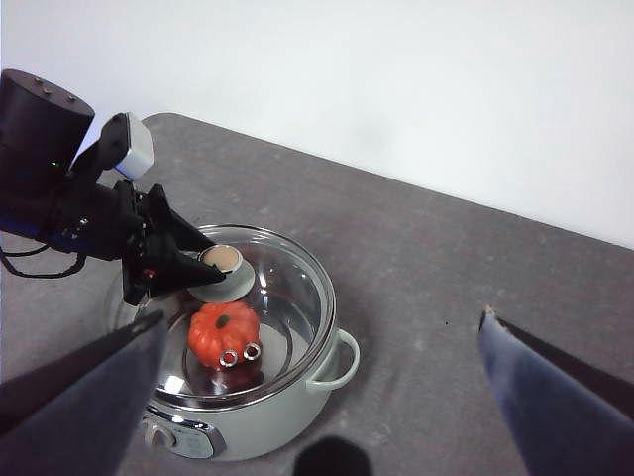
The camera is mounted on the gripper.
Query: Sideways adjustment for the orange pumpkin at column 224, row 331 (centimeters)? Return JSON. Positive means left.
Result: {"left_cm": 11.1}
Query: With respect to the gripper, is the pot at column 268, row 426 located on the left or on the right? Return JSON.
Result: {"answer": "left"}
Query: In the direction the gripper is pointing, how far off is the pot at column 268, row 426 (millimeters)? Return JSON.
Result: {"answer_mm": 229}
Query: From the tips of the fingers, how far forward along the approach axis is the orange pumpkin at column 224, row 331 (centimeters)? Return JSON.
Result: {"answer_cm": 31.0}
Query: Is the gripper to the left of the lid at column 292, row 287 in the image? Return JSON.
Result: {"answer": false}
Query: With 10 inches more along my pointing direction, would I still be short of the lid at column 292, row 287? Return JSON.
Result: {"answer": true}
